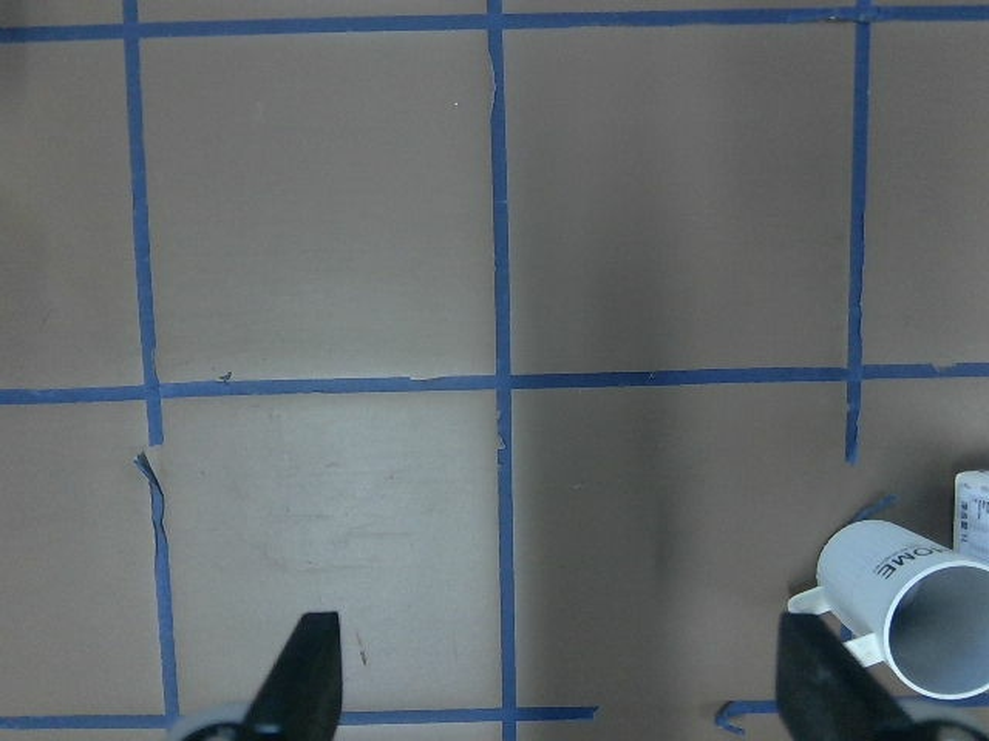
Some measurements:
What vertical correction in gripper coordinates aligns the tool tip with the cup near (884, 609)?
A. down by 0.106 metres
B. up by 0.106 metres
A.

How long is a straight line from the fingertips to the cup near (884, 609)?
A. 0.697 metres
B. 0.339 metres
B.

